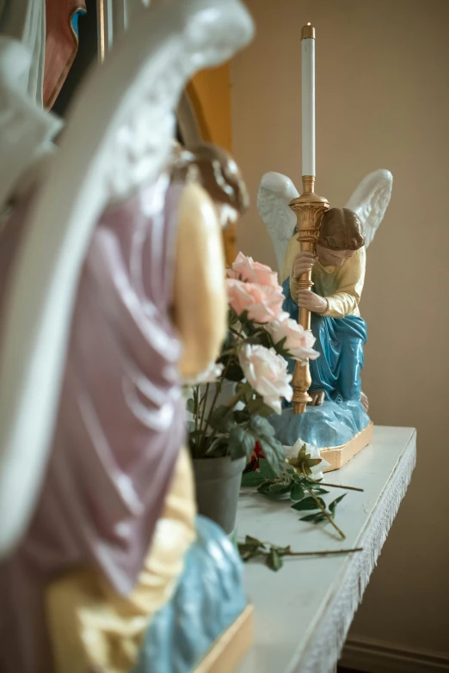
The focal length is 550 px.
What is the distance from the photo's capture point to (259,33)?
2.21 metres

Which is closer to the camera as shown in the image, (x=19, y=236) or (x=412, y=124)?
(x=19, y=236)

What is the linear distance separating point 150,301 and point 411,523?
1883mm

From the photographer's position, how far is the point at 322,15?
209 centimetres

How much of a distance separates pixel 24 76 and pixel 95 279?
47 centimetres

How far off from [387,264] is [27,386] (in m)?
1.89

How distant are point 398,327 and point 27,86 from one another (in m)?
1.58

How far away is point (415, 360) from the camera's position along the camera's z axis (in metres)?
2.00

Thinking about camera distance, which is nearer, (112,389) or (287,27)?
(112,389)

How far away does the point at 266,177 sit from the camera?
1.57 metres

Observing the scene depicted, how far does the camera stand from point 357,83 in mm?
2053

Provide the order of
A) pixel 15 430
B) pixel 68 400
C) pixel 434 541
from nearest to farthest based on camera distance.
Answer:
pixel 15 430, pixel 68 400, pixel 434 541

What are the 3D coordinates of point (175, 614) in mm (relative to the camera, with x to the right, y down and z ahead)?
(-40, 227, 450)

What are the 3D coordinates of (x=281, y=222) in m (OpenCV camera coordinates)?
(0.18, -0.35, 1.69)

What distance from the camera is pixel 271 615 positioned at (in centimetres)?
59

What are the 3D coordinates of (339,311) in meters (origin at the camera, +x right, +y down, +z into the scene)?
(0.26, -0.06, 1.23)

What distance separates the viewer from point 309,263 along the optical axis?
1.11 meters

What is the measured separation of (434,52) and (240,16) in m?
1.84

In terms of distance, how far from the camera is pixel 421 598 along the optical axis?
1962 mm

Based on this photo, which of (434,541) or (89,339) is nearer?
(89,339)

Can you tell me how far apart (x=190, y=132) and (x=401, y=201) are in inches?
31.9

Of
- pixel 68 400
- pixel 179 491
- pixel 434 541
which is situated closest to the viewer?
pixel 68 400

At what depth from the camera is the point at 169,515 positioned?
469 millimetres
